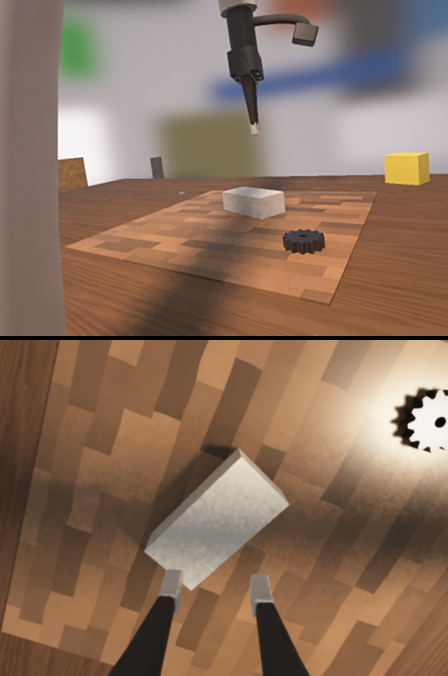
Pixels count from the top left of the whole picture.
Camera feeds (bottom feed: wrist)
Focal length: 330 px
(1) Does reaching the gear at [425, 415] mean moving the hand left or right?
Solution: right
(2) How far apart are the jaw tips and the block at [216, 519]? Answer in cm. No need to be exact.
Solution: approx. 9 centimeters
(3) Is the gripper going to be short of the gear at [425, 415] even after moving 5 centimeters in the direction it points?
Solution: yep
